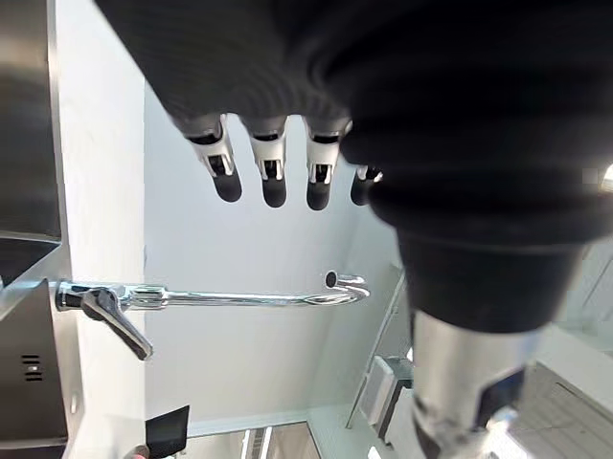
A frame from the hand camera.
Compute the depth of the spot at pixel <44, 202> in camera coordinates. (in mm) 333
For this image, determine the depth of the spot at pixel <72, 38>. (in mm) 392
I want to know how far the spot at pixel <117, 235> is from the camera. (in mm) 700
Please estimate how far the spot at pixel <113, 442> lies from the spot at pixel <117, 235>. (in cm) 52.4
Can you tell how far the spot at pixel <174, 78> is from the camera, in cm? 6.6
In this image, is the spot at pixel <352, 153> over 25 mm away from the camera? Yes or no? Yes.
